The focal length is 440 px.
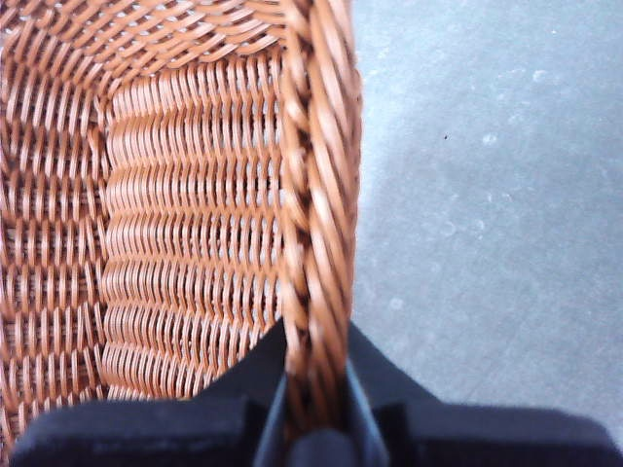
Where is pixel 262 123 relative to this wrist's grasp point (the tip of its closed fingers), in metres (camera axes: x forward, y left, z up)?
(0.065, 0.026, 0.075)

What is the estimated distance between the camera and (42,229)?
0.780ft

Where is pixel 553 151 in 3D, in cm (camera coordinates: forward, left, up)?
(39.8, -21.1, 7.3)

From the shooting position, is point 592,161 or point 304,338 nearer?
point 304,338

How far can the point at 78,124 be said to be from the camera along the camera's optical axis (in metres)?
0.247

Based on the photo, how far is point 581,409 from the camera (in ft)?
1.040

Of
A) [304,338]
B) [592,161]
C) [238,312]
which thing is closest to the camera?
[304,338]

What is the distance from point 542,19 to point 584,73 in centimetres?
8.2

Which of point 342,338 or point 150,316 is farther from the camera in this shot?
point 150,316

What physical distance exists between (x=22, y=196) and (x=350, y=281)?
21.0cm

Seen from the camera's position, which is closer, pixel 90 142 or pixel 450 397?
pixel 90 142

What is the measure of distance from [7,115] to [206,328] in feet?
0.486

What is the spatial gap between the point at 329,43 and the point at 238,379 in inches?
2.84

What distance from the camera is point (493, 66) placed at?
453 millimetres

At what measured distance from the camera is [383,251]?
0.408 m

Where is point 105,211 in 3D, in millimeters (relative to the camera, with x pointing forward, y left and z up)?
(253, 123, 12)

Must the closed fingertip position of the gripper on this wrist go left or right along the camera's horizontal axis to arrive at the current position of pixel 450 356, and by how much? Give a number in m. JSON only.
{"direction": "right", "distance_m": 0.106}

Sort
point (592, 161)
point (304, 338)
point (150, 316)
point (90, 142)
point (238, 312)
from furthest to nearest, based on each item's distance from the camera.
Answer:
point (592, 161) → point (90, 142) → point (150, 316) → point (238, 312) → point (304, 338)

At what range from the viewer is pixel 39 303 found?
0.235 metres

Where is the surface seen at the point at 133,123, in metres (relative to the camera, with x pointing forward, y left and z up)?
(0.240, 0.101, 0.059)

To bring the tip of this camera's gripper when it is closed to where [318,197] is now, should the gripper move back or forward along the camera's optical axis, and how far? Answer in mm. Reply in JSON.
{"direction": "back", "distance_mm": 38}

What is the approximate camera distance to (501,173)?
0.404 m

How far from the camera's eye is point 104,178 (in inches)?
9.96

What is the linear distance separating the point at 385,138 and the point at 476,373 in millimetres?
242

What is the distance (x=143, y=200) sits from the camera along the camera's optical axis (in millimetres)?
234

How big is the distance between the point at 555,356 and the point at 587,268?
0.077 metres

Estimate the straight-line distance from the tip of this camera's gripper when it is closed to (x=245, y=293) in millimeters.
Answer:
71
